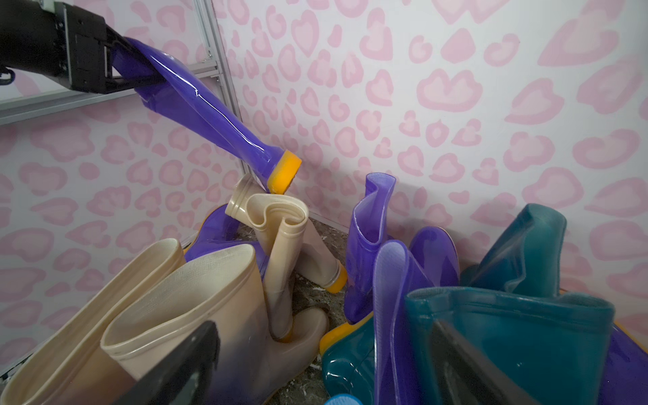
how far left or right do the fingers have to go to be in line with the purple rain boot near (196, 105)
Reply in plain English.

The lateral offset of the purple rain boot near (196, 105) from the gripper fingertips is 162 mm to the left.

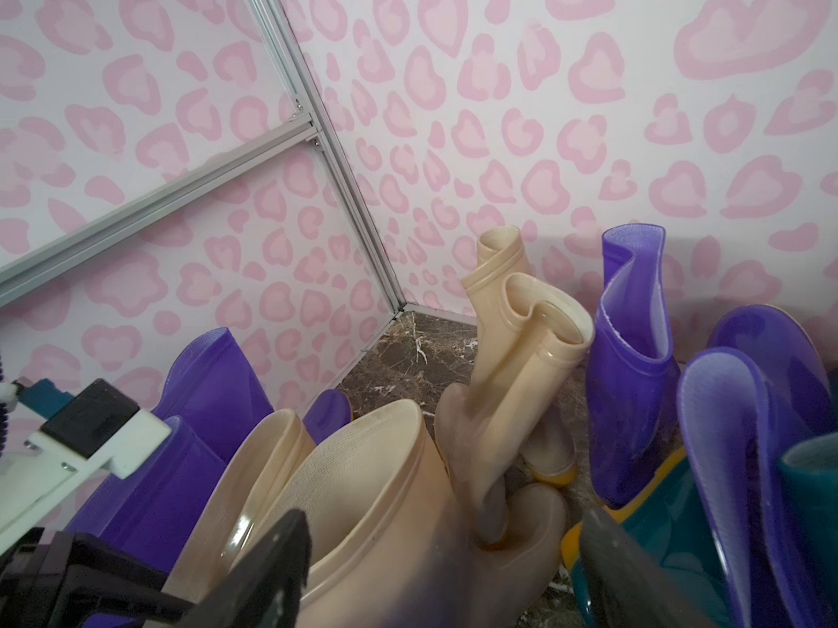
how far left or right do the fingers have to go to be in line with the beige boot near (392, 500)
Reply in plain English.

The lateral offset of the beige boot near (392, 500) from the gripper fingertips is 30 mm to the left.

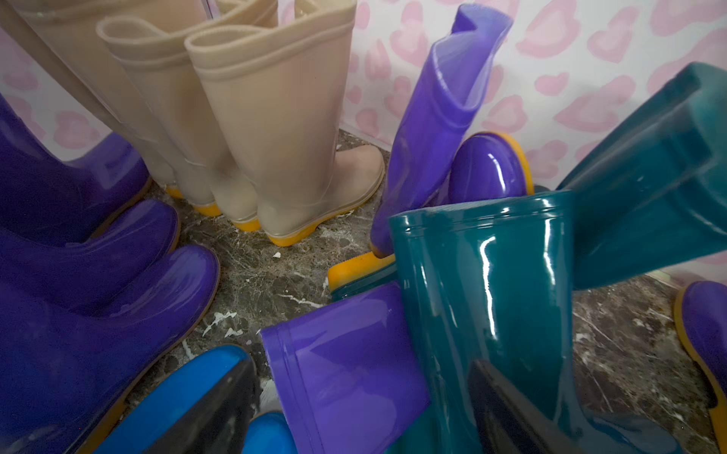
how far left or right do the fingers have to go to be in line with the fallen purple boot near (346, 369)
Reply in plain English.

The lateral offset of the fallen purple boot near (346, 369) from the gripper fingertips is 12 mm to the left.

